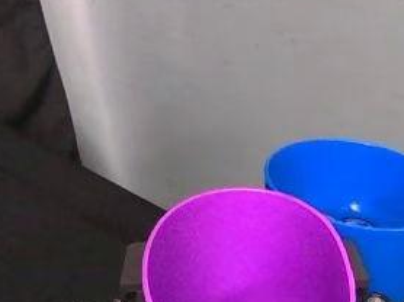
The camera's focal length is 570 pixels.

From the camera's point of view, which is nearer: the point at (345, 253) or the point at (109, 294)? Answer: point at (345, 253)
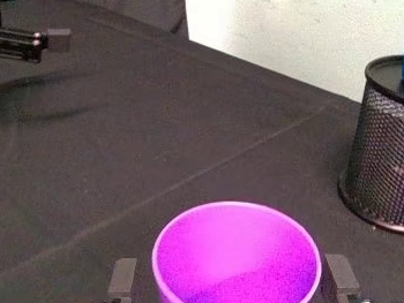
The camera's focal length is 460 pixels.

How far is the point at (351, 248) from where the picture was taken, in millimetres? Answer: 296
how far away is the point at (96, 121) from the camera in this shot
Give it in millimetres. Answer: 436
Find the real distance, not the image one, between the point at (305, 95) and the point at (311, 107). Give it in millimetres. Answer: 27
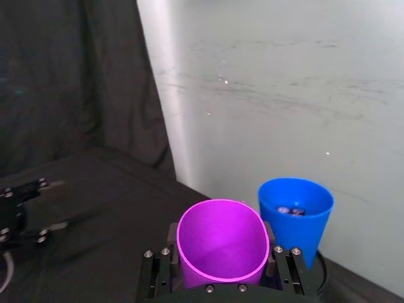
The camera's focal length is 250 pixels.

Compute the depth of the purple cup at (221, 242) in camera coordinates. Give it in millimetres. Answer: 175
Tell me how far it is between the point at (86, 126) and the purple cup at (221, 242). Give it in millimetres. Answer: 745
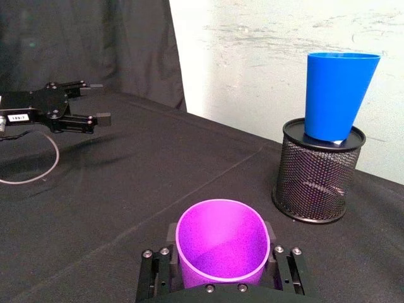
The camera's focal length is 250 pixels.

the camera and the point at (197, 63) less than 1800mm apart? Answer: yes
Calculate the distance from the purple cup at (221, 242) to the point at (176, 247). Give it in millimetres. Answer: 41
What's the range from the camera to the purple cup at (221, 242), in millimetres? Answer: 174
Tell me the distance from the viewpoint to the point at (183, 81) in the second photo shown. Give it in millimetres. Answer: 528
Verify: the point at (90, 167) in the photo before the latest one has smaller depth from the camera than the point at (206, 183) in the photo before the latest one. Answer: yes
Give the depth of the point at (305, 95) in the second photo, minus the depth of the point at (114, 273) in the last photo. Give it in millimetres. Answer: 267
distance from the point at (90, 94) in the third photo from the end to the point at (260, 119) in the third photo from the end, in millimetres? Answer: 184
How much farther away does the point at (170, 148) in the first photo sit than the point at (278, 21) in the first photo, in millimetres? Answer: 276
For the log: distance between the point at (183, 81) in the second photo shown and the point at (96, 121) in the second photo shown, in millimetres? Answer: 132
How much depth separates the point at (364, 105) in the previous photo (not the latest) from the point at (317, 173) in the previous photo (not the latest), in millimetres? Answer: 129
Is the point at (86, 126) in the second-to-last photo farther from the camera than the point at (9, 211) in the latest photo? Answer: yes
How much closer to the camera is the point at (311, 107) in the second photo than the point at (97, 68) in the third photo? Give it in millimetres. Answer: 295
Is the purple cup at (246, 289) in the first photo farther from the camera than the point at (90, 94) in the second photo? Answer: no
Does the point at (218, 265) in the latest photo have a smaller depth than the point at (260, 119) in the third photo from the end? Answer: yes
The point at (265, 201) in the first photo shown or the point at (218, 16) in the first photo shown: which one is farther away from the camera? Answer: point at (218, 16) in the first photo shown
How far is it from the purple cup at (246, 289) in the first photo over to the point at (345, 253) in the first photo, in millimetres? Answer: 40
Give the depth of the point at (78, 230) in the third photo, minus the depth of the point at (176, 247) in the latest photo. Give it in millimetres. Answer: 311
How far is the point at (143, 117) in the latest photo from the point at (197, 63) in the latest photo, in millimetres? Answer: 447
